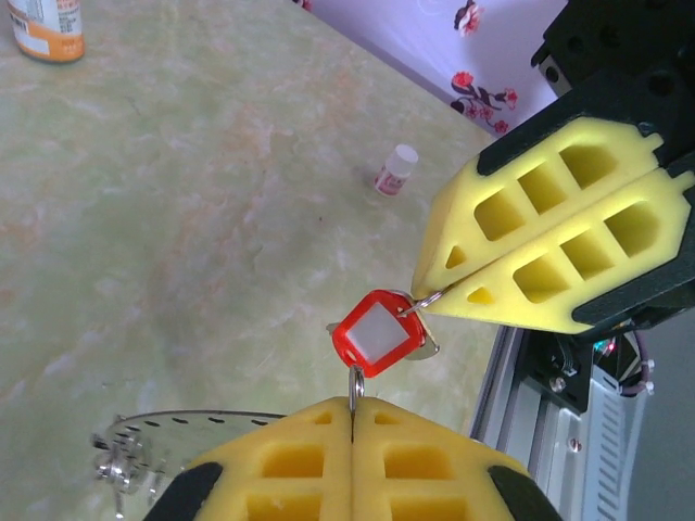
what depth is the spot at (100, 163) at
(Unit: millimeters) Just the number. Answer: 345
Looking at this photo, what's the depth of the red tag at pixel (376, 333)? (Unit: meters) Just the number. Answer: 0.125
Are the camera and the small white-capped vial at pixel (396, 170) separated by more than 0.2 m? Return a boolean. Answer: True
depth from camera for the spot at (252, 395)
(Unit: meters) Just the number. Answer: 0.284
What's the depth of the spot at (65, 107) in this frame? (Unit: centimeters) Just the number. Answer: 36.5
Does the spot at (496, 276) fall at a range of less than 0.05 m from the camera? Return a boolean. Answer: False
